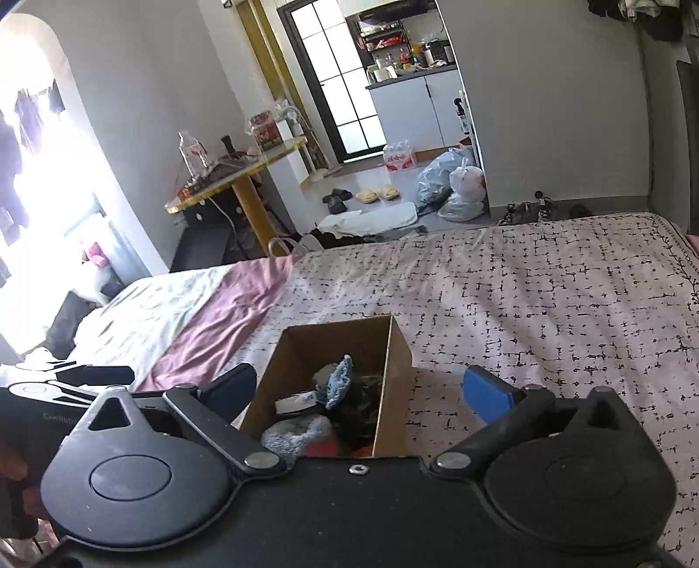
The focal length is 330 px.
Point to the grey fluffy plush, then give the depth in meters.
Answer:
[296, 430], 0.315 meters

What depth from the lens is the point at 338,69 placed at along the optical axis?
2677 millimetres

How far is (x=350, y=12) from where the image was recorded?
2.002 m

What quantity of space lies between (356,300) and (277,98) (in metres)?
3.083

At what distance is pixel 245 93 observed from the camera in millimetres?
1538

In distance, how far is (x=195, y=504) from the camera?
0.041 metres

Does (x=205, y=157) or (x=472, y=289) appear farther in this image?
(x=205, y=157)

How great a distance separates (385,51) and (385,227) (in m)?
1.891

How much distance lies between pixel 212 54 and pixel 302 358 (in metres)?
1.765

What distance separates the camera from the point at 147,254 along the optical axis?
1571mm

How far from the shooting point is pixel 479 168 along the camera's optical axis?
4.897 feet

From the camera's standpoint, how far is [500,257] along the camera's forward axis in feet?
1.827

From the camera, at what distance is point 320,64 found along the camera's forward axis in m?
2.677

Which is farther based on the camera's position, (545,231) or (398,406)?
(545,231)

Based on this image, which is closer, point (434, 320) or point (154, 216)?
point (434, 320)

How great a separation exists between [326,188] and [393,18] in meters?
1.720

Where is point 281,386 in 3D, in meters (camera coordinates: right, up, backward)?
(-0.098, -0.124, -0.395)

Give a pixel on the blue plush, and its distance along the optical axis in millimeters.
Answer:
(338, 384), 330 millimeters

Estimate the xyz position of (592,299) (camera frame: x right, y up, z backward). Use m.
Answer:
(0.353, -0.016, -0.402)
